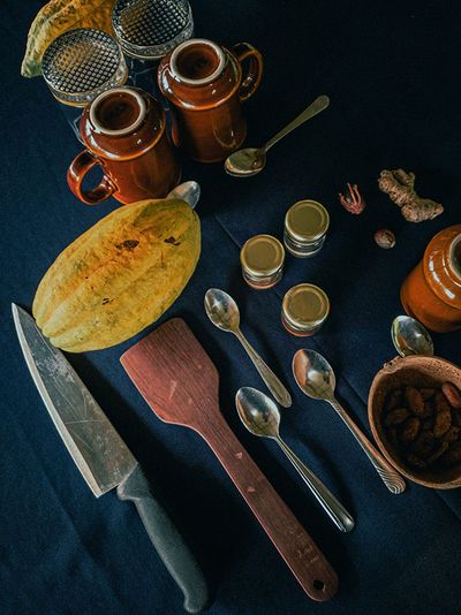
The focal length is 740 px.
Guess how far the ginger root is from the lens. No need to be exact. 68 centimetres, roughly.
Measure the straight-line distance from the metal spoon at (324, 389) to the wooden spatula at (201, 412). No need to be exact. About 11 centimetres.
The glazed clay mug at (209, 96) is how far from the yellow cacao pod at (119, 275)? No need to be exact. They're about 17 centimetres apart.
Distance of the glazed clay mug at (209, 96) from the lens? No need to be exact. The camera is 62 centimetres from the glazed clay mug at (209, 96).
